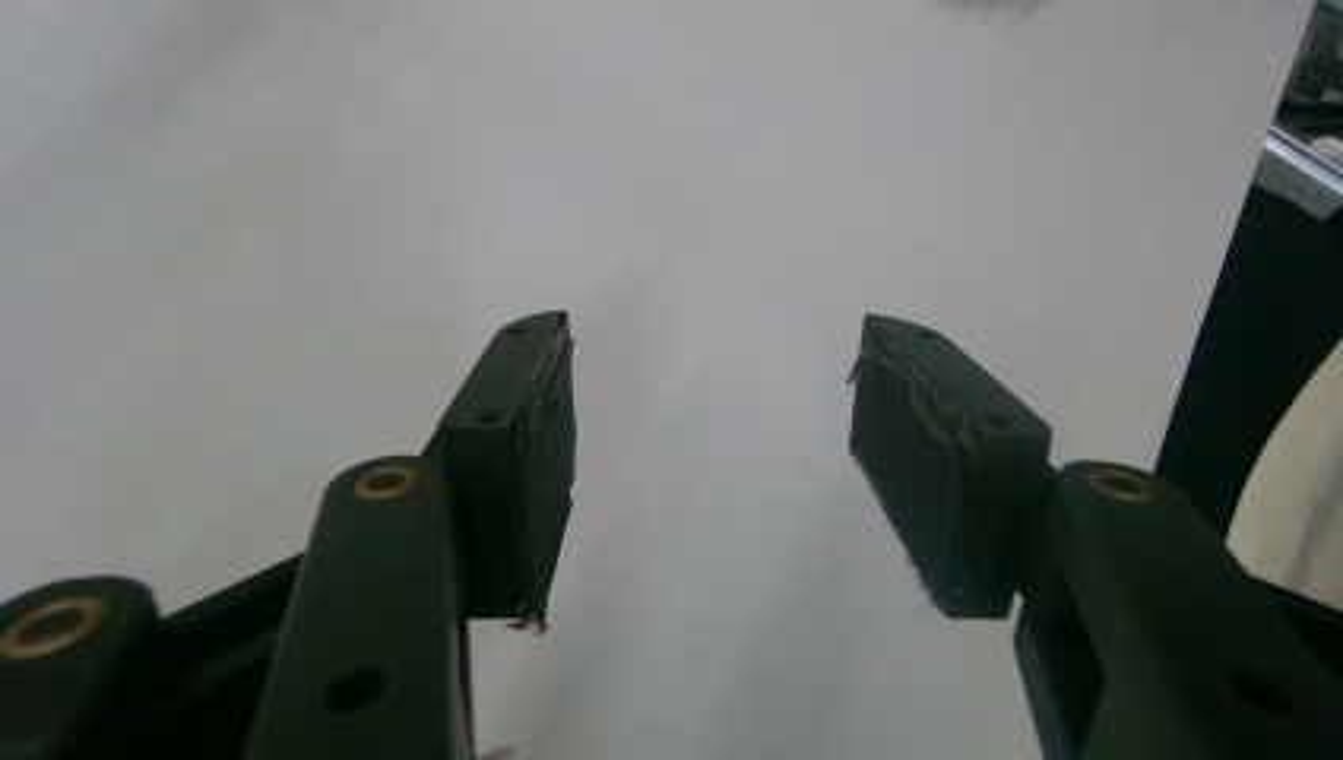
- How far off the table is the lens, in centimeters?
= 17.1
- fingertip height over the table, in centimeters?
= 6.6
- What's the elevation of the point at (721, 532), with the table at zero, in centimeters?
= 0.0
